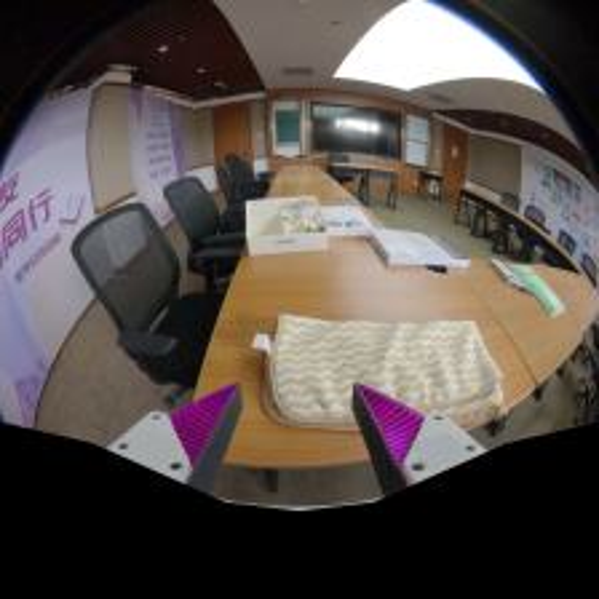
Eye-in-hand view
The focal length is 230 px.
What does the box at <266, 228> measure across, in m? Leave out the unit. 0.230
